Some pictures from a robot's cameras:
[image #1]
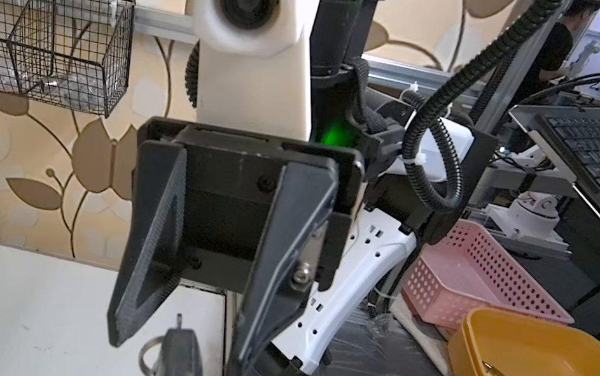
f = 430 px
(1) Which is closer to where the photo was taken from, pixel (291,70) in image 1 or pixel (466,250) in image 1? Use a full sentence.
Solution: Between pixel (291,70) in image 1 and pixel (466,250) in image 1, the one that comes first in depth is pixel (291,70) in image 1.
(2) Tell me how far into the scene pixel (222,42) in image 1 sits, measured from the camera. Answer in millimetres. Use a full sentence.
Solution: Pixel (222,42) in image 1 has a depth from the camera of 156 mm.
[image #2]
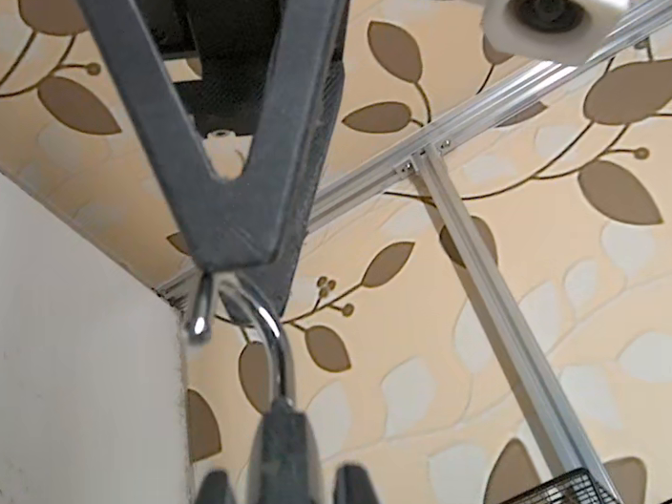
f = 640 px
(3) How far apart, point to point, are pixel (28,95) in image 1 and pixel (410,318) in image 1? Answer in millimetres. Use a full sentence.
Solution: The segment joining pixel (28,95) in image 1 and pixel (410,318) in image 1 has a length of 764 mm.
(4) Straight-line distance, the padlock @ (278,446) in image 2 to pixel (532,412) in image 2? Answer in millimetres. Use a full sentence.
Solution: From the padlock @ (278,446) in image 2 to pixel (532,412) in image 2 it is 639 mm.
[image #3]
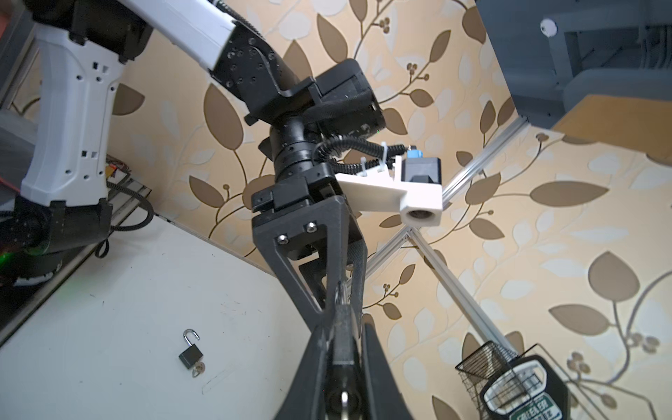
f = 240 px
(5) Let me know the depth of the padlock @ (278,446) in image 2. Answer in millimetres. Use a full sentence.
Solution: The z-distance from the camera to the padlock @ (278,446) in image 2 is 102 mm.
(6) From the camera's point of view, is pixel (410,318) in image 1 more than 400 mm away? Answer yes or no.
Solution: Yes.
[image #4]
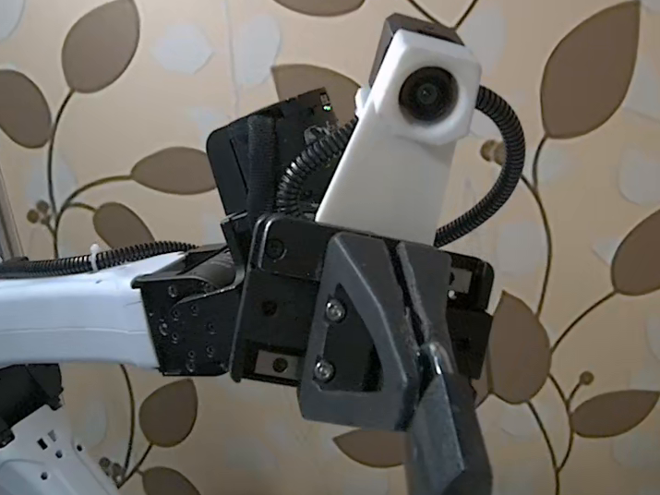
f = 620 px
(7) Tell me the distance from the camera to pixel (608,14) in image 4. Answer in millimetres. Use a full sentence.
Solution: Along the camera's viewing axis, pixel (608,14) in image 4 is 657 mm out.
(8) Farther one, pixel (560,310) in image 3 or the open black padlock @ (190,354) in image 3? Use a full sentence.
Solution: Checking pixel (560,310) in image 3 against the open black padlock @ (190,354) in image 3, the farther from the camera turns out to be pixel (560,310) in image 3.
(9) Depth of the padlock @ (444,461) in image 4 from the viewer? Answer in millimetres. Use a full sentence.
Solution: Relative to the camera, the padlock @ (444,461) in image 4 sits at a depth of 139 mm.
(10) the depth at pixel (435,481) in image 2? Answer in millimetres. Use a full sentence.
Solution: Measured from the camera, pixel (435,481) in image 2 is 708 mm away.
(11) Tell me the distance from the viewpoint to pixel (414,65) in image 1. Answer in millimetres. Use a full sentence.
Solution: Looking through the camera, pixel (414,65) in image 1 is about 715 mm away.
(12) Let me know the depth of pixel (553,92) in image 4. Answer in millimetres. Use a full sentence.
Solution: As far as I can tell, pixel (553,92) in image 4 is 679 mm from the camera.
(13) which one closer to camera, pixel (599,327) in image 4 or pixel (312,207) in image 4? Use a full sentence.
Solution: For pixel (599,327) in image 4 versus pixel (312,207) in image 4, closer to the camera is pixel (312,207) in image 4.
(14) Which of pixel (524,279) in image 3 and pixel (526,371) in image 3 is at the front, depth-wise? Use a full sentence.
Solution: In the comparison between pixel (524,279) in image 3 and pixel (526,371) in image 3, the closer to the camera is pixel (526,371) in image 3.
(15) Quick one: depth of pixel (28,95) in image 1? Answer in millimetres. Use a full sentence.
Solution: Pixel (28,95) in image 1 lies at roughly 516 mm from the camera.
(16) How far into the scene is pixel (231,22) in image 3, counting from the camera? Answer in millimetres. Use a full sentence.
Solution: The distance from the camera to pixel (231,22) in image 3 is 219 mm.
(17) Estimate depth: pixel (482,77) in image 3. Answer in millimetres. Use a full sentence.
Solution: In camera coordinates, pixel (482,77) in image 3 has a depth of 732 mm.
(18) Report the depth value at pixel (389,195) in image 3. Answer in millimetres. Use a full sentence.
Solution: The camera is separated from pixel (389,195) in image 3 by 187 mm.
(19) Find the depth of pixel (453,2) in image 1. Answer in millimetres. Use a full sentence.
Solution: The z-distance from the camera to pixel (453,2) in image 1 is 692 mm.
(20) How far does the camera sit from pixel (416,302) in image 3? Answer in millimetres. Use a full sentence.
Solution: The distance between the lens and pixel (416,302) in image 3 is 749 mm.
